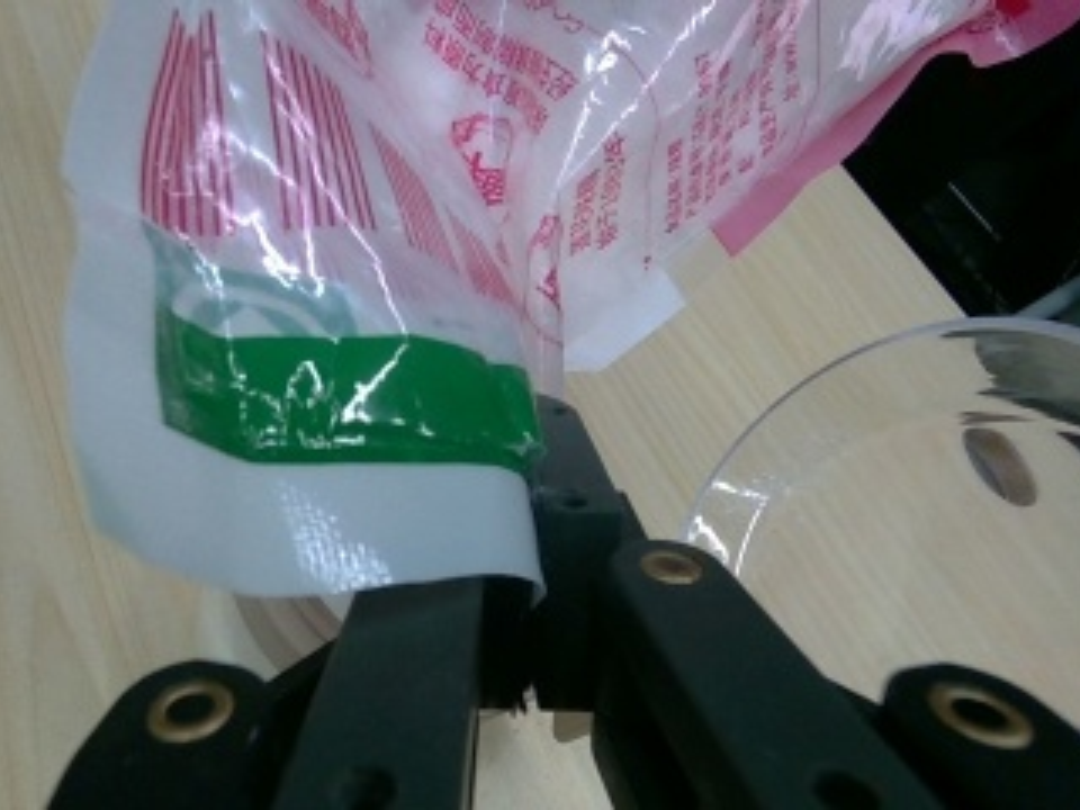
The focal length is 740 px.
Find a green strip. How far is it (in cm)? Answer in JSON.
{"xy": [298, 399], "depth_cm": 7.7}
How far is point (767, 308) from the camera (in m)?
0.39
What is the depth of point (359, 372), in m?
0.08
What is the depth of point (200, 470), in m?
0.07
